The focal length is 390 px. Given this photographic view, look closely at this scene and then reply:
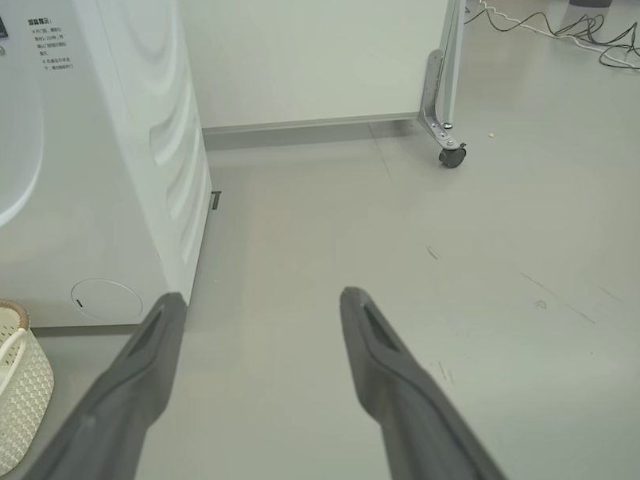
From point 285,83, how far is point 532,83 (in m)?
0.923

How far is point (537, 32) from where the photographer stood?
1.951 meters

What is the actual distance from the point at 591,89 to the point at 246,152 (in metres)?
1.149

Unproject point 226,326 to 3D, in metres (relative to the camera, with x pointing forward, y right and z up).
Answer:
(0.645, -0.155, -0.145)

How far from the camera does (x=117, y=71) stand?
1.328 feet

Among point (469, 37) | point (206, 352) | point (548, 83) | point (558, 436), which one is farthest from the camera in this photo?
point (469, 37)

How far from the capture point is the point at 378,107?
1.094m

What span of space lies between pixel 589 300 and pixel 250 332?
1.825 feet

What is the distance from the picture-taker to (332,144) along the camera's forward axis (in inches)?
44.81

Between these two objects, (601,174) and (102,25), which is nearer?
(102,25)

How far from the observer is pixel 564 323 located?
0.664m

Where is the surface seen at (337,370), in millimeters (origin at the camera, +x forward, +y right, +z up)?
(585, 25, -192)

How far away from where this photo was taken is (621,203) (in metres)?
0.908

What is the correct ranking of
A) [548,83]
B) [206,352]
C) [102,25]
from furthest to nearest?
[548,83]
[206,352]
[102,25]

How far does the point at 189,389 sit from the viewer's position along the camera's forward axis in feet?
1.817

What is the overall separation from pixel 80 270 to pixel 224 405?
10.99 inches

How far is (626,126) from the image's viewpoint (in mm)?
1188

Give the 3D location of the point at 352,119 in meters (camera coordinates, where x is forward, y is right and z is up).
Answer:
(1.106, 0.086, 0.324)

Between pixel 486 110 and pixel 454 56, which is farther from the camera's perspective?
pixel 486 110

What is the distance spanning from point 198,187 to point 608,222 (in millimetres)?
822

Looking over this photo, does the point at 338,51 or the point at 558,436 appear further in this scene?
the point at 338,51

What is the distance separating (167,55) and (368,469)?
65.0 centimetres

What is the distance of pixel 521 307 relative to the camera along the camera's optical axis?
0.686m
